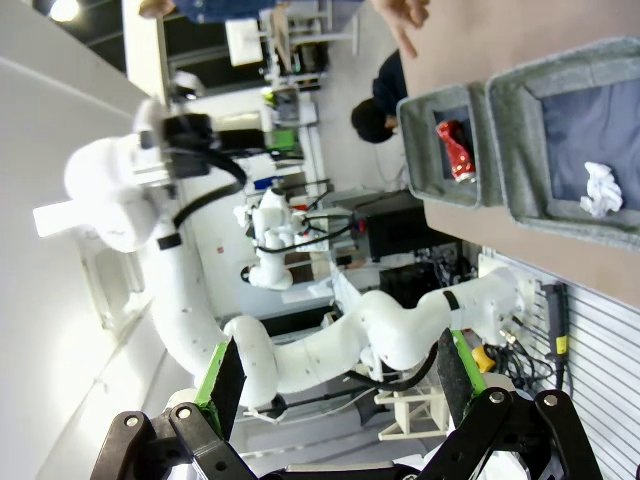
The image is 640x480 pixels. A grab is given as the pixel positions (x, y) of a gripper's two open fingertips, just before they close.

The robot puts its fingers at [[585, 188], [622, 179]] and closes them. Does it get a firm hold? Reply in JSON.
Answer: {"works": true}

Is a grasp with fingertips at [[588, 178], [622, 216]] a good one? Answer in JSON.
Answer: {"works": false, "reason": "blocked"}

